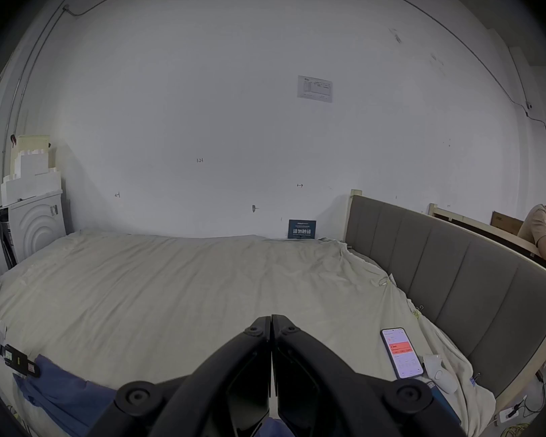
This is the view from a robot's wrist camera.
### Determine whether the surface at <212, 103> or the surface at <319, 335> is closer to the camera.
Looks like the surface at <319, 335>.

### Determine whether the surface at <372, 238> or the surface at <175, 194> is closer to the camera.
Looks like the surface at <372, 238>.

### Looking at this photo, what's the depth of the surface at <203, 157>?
It's about 105.8 centimetres away.

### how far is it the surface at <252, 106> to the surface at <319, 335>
About 115.6 centimetres apart.

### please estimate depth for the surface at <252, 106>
Roughly 101.5 centimetres.

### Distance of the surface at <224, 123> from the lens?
About 102.4 centimetres.

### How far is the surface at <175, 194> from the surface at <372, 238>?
About 113.1 centimetres apart.

